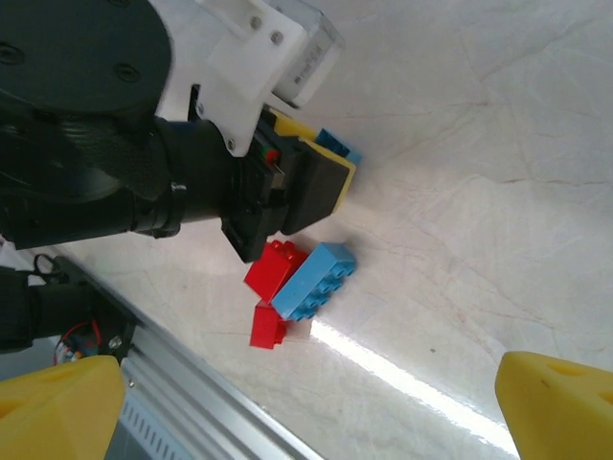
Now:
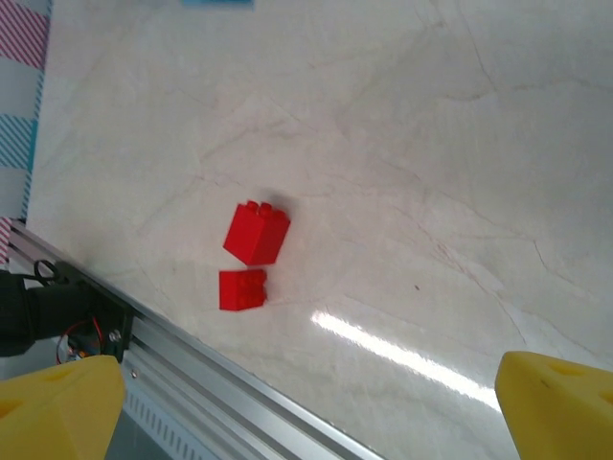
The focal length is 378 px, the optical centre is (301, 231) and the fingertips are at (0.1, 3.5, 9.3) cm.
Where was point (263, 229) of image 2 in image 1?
[286, 270]
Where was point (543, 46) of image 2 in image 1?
[582, 147]
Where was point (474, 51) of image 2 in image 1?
[516, 137]
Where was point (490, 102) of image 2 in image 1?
[525, 188]
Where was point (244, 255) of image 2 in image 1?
[265, 293]
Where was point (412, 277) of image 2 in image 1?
[429, 340]
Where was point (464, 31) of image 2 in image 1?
[507, 115]
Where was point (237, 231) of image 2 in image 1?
[259, 268]
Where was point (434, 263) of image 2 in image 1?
[452, 330]
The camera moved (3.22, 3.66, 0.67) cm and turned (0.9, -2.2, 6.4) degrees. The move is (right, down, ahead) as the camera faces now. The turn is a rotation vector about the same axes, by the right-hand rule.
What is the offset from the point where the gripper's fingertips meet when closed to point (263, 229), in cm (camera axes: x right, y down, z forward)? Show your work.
In image 1: (286, 270)
Lens distortion: small
With the camera's turn undone = (286, 270) rotated by (-0.9, 2.2, -6.4) degrees = (305, 277)
Disparity in y = 277 − 229 = 48 px
Pixels from centre = 277 − 231 = 46 px
Depth = (focal length × move down − pixels from centre × move ahead) ÷ disparity = (378 × 3.66 − 46 × 0.67) ÷ 48 = (1383.48 − 30.82) ÷ 48 = 1352.66 ÷ 48 = 28.2 cm
Right of the camera = (x − centre x) × depth ÷ focal length = (263 − 301) × 28.2 ÷ 378 = -2.8 cm
Down from the camera = (y − centre y) × depth ÷ focal length = (229 − 231) × 28.2 ÷ 378 = -0.1 cm
Offset = (right, down, depth) − fingertips = (-2.8, -0.1, 28.2) − (0.1, 3.5, 9.3) = (-2.9, -3.6, 18.9) cm
Would closing now pinch that exact spot? no
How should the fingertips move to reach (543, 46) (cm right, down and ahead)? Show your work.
In image 1: (582, 147)
Lens distortion: small
With the camera's turn undone = (582, 147) rotated by (-0.9, 2.2, -6.4) degrees = (593, 118)
Disparity in y = 118 − 46 = 72 px
Pixels from centre = 118 − 231 = -113 px
Depth = (focal length × move down − pixels from centre × move ahead) ÷ disparity = (378 × 3.66 − (-113) × 0.67) ÷ 72 = (1383.48 − (-75.71)) ÷ 72 = 1459.19 ÷ 72 = 20.3 cm
Right of the camera ≈ 13.2 cm
Down from the camera ≈ -10.1 cm
Offset = (right, down, depth) − fingertips = (13.2, -10.1, 20.3) − (0.1, 3.5, 9.3) = (13.1, -13.6, 11.0) cm
Would closing now pinch that exact spot? no
